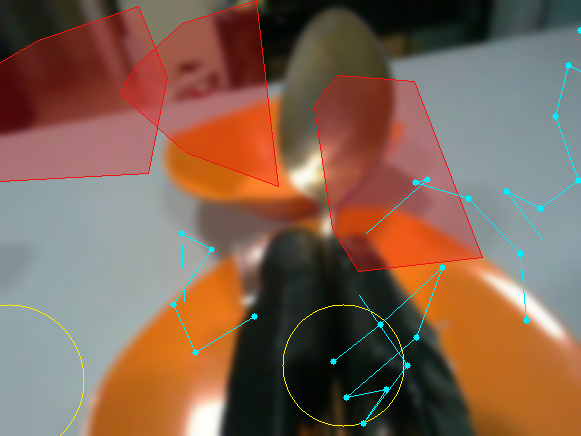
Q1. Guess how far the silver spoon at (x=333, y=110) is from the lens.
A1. 0.121 m

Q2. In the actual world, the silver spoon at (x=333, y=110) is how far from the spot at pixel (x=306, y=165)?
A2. 0.020 m

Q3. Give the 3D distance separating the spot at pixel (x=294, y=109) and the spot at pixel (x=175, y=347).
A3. 0.148 m

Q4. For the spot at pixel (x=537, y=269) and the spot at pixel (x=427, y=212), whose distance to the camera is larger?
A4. the spot at pixel (x=427, y=212)

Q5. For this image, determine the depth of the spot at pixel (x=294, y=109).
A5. 0.131 m

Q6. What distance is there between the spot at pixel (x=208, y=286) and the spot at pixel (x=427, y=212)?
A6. 0.181 m

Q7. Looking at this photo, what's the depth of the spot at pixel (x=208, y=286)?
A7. 0.241 m

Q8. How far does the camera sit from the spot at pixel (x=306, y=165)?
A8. 0.126 m

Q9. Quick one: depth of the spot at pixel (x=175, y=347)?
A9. 0.205 m

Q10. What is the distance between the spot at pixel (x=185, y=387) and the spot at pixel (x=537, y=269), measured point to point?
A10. 0.225 m

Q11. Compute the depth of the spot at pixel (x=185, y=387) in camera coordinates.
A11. 0.188 m

